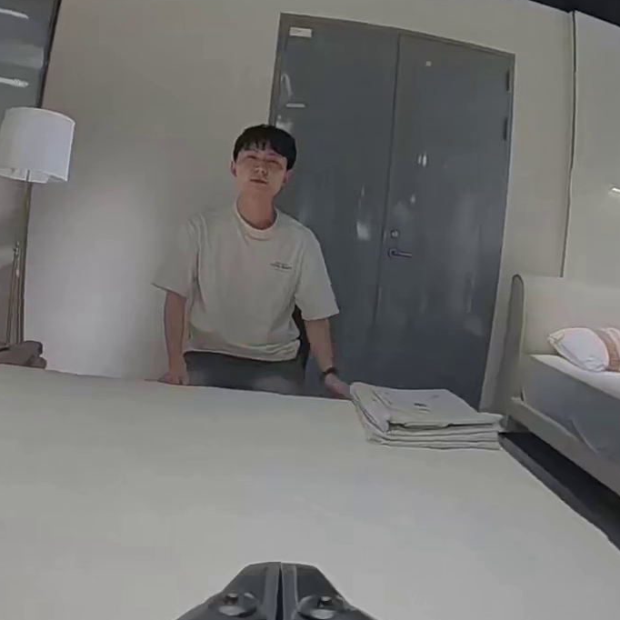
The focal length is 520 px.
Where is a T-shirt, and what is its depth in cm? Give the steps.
Pixel: (244, 282)
Edge pixels: (210, 212), (287, 360)
Apparent size = √((287 - 210)² + (360 - 212)²) = 167 px
Actual size ≈ 50.7 cm
Distance from the camera = focal length × actual size / apparent size = 520 × 50.7 / 167 = 157.9 cm
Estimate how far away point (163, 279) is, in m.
1.465
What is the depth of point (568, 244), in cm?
286.0
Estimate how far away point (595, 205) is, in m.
2.827
